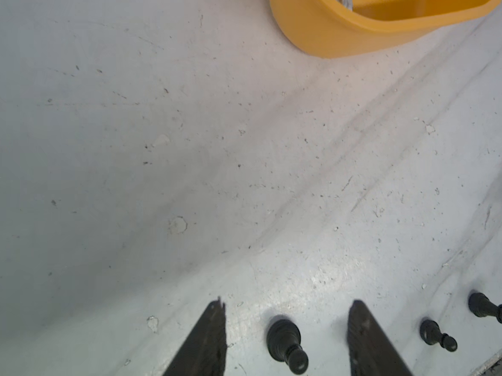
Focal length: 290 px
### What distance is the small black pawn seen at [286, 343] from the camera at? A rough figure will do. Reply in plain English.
Around 16 cm.

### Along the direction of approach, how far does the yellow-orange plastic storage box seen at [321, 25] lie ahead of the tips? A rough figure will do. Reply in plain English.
Estimated 11 cm.

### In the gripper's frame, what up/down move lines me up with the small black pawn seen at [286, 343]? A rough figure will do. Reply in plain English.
Move 8 cm down.

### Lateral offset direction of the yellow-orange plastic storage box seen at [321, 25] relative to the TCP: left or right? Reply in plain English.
Right, judging by the image.

